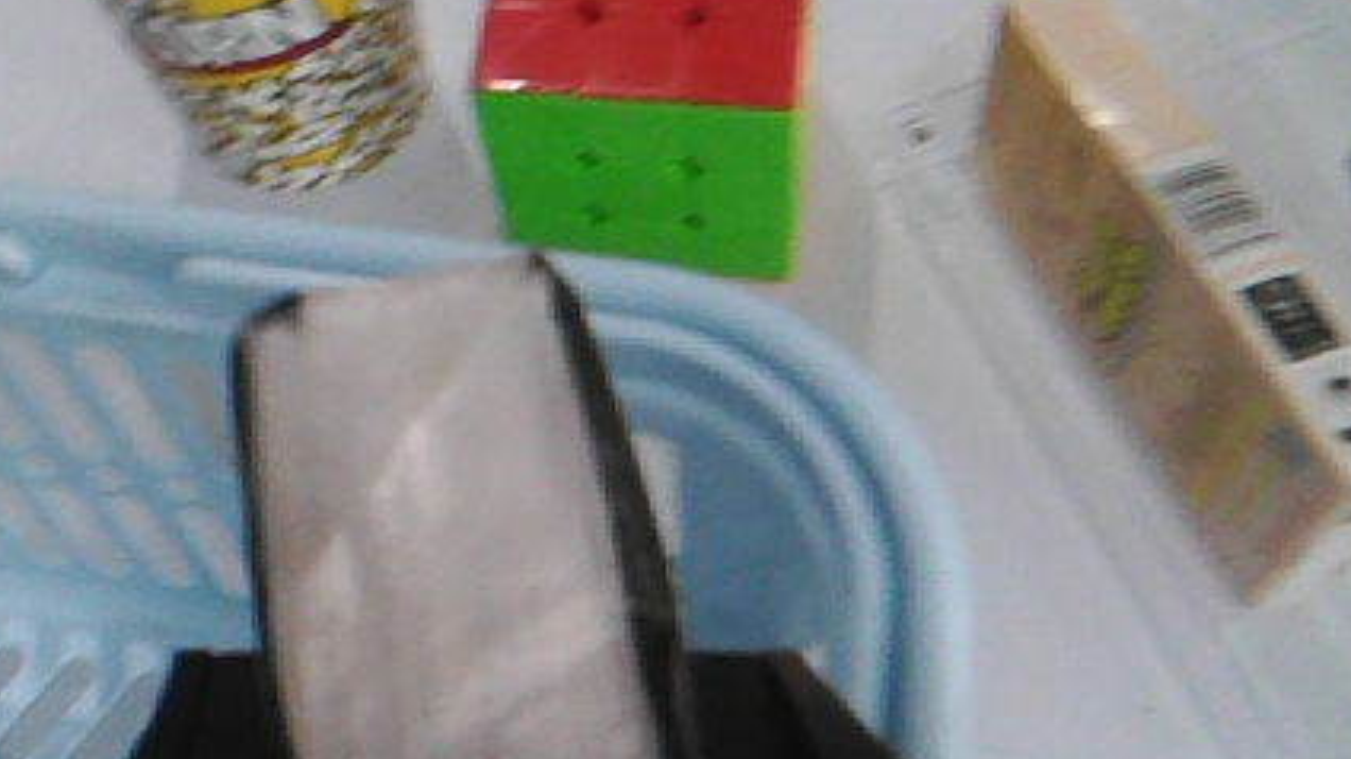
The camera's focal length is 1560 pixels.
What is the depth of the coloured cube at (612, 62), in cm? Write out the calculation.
Physical span ~ 8.6 cm
Endpoints: (479, 57), (804, 71)
Span in pixels = sqrt((804 - 479)**2 + (71 - 57)**2) = 325 px
Distance from the camera = focal length * physical span / span in pixels = 1560 * 8.6 / 325 = 41.3 cm
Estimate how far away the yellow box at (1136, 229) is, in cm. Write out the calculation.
Physical span ~ 15.1 cm
Endpoints: (1002, 35), (1340, 522)
Span in pixels = sqrt((1340 - 1002)**2 + (522 - 35)**2) = 593 px
Distance from the camera = focal length * physical span / span in pixels = 1560 * 15.1 / 593 = 39.7 cm
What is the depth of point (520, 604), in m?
0.10
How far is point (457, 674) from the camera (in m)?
0.09
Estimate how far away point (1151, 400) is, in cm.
41.9
